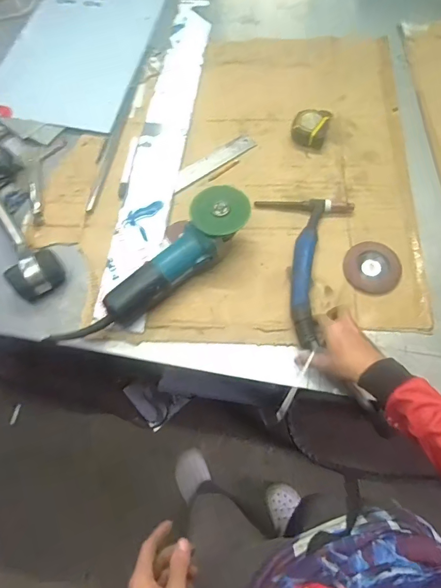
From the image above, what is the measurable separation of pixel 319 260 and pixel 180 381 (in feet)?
2.750

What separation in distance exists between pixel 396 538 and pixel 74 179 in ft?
2.597

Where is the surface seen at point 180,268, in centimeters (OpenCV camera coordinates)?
(-6.5, -4.1, 64.9)

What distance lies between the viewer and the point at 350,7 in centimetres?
135.1

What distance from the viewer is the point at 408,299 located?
0.664 m

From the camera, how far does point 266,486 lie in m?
1.255

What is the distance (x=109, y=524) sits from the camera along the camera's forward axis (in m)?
1.338

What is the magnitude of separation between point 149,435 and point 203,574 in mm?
804

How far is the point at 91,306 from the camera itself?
0.705 m

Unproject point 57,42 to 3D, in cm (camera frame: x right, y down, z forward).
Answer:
(-38.8, -59.8, 95.3)

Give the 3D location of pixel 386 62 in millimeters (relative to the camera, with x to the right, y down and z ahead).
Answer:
(345, -483, 837)

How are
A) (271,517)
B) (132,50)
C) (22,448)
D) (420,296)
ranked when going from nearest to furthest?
1. (420,296)
2. (132,50)
3. (271,517)
4. (22,448)

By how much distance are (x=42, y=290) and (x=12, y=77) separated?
0.550 metres

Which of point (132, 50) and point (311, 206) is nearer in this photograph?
point (311, 206)

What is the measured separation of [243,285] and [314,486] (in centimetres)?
90.4

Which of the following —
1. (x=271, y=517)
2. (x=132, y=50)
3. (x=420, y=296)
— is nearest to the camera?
(x=420, y=296)

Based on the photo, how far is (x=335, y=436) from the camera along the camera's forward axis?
50.90 inches

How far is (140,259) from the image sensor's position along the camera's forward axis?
2.375 ft

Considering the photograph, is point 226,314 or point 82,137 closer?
point 226,314

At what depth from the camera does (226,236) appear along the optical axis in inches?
26.24

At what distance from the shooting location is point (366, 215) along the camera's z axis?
73.7 cm

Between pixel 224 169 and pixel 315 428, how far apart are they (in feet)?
2.996
